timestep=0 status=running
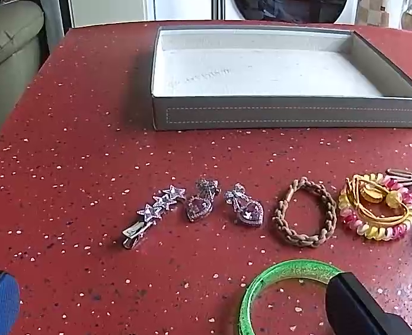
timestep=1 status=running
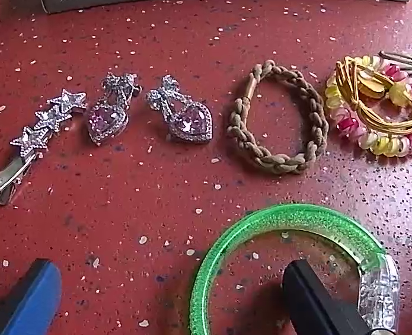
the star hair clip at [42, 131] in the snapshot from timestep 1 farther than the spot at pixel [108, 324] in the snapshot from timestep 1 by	3.1 centimetres.
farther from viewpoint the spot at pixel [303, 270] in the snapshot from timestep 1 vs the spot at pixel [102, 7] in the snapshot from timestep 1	The spot at pixel [102, 7] in the snapshot from timestep 1.
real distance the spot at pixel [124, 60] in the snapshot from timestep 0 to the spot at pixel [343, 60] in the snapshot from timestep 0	30.9 centimetres.
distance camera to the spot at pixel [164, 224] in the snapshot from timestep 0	24.8 centimetres.
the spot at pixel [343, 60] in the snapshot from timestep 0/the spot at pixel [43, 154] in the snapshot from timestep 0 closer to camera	The spot at pixel [43, 154] in the snapshot from timestep 0.
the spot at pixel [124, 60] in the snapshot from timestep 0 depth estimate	47.4 centimetres.
